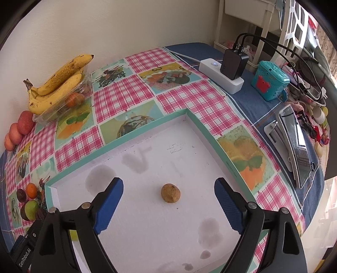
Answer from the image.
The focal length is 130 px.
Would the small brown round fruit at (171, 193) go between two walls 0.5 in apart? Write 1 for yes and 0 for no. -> 0
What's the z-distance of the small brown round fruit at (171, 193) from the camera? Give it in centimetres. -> 14.3 cm
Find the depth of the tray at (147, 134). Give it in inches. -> 7.5 in
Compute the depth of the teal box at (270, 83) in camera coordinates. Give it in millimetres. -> 198 mm
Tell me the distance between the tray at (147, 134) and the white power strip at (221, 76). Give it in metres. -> 0.201 m
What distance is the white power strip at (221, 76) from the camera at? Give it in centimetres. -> 23.4 cm
